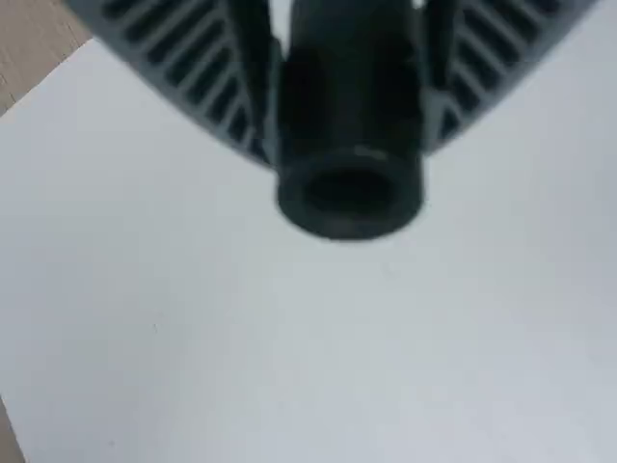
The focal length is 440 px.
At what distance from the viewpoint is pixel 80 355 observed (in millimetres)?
270

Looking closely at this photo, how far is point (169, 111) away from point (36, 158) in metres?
0.079

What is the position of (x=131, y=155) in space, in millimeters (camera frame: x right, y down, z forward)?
(-102, -41, 263)

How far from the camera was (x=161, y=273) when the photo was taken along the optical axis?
0.276 m

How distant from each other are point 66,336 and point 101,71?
0.159m

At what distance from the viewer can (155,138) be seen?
264 mm

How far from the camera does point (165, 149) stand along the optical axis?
26.7cm

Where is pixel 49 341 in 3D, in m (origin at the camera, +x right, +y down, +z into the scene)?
(-0.153, 0.071, 0.265)

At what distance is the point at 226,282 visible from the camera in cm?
28.6

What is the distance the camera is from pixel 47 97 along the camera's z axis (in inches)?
9.79

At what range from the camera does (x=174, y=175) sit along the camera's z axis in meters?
0.270

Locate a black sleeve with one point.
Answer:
(351,136)

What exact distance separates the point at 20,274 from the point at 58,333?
0.041m

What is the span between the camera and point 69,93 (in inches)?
9.88

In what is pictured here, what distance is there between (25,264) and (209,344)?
4.71 inches
